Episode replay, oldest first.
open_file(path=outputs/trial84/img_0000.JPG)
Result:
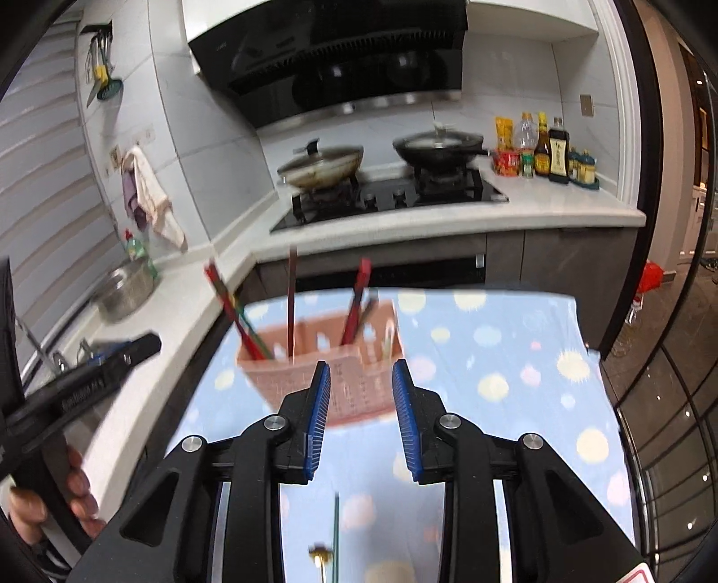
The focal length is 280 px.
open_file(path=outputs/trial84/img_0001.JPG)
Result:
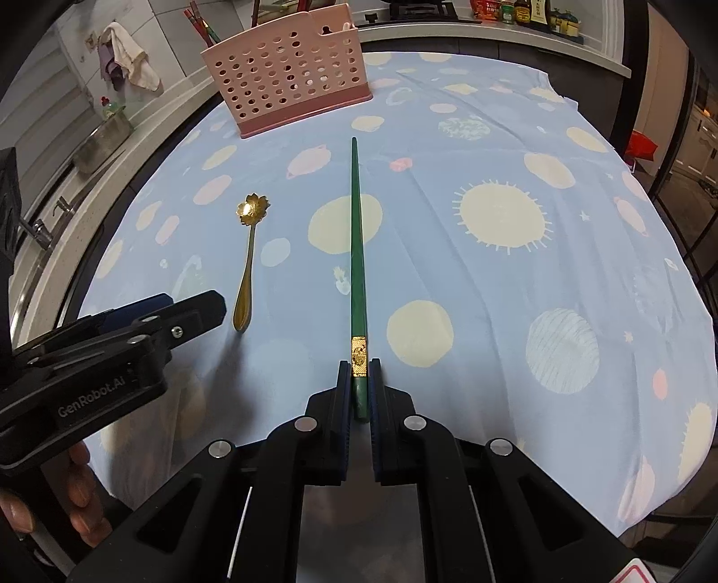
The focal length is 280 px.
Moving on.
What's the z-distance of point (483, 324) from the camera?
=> Roughly 13.0 cm.
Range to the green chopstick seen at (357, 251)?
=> 16.4 cm or so.
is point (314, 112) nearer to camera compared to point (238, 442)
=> no
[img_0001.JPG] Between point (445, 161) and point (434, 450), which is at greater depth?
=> The farther one is point (445, 161).
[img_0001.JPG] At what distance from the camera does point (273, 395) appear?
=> 13.4 cm, roughly.
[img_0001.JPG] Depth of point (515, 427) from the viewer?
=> The depth is 10.3 cm.
